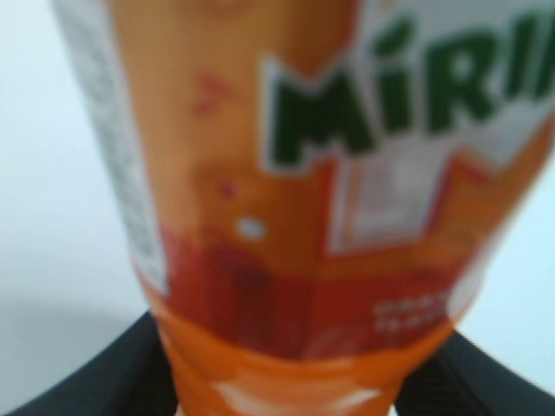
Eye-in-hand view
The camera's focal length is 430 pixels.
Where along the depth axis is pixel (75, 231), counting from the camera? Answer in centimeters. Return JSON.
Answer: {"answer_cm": 19.4}
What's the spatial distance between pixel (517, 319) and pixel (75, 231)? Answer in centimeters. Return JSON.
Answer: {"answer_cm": 18.9}
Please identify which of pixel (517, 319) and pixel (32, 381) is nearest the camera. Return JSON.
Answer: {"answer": "pixel (32, 381)"}
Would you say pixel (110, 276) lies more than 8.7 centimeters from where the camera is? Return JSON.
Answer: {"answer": true}
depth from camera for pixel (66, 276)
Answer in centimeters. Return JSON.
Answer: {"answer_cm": 17.7}
